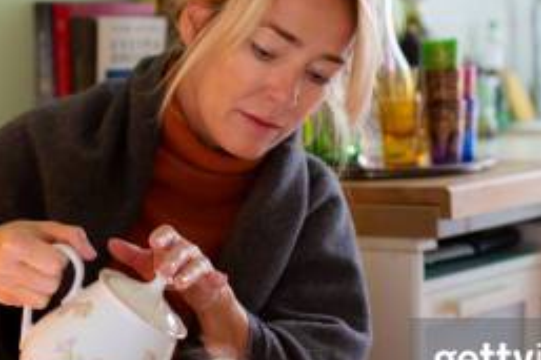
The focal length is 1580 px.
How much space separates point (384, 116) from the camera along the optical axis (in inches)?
96.5

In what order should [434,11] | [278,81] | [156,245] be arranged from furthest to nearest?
[434,11] → [278,81] → [156,245]

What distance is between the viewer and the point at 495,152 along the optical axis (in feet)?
9.50

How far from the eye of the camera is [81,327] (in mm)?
1282

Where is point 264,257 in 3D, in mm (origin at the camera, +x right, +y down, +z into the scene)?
(-7, 86, 1750)

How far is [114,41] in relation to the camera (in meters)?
2.39

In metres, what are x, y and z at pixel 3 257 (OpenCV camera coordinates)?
(-0.23, 0.07, 1.37)

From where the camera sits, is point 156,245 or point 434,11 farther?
point 434,11

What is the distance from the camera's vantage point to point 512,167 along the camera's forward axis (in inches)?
98.0

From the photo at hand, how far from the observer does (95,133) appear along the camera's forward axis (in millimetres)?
1828

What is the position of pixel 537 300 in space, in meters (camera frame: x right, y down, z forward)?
(0.44, 0.20, 2.59)

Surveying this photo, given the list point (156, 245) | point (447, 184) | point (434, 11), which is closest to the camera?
point (156, 245)

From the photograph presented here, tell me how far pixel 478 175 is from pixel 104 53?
59 cm

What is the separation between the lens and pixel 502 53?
140 inches

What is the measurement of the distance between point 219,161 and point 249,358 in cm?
32

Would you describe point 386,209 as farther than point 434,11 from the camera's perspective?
No

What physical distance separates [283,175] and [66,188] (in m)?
0.25

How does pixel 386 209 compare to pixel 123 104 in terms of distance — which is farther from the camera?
pixel 386 209

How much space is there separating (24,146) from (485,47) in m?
1.90

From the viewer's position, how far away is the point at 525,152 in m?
2.87

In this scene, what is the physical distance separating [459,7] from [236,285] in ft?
6.26

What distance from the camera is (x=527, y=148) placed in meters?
2.98

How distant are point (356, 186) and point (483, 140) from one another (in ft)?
3.27
